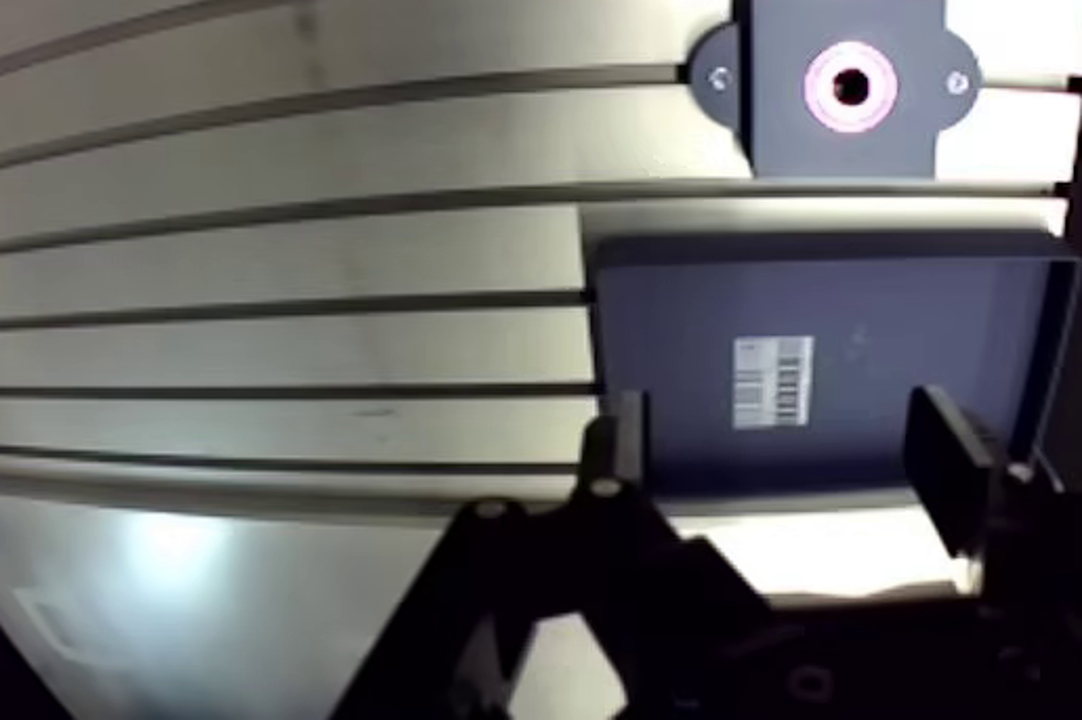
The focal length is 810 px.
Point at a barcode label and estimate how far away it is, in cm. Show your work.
Pixel: (770, 357)
Endpoints: (734, 383), (809, 383)
Span in pixels = 809 − 734 = 75 px
Actual span ≈ 3.6 cm
Depth = focal length × actual span ÷ span in pixels = 810 × 3.6 ÷ 75 = 38.9 cm
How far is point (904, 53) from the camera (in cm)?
27.7
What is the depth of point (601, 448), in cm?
15.3
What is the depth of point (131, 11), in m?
0.288
